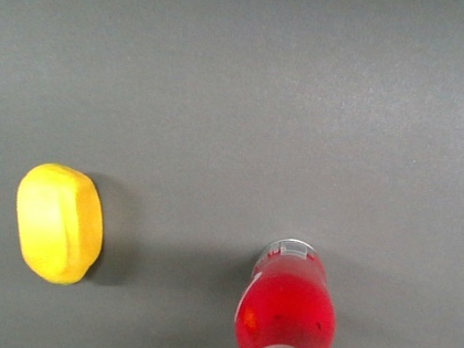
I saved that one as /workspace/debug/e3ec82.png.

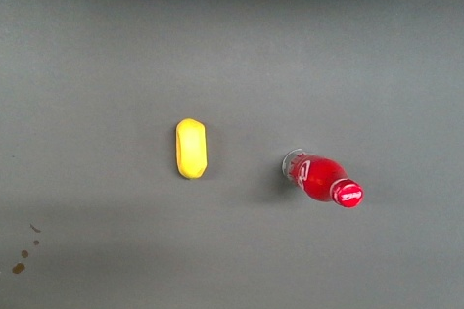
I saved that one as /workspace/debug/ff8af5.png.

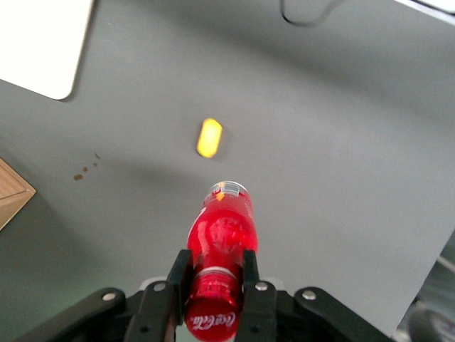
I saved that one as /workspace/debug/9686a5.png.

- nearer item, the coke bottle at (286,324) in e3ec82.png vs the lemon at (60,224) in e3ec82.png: the coke bottle
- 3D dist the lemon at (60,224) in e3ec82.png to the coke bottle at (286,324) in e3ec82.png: 18 centimetres
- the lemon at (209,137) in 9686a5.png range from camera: 57 centimetres
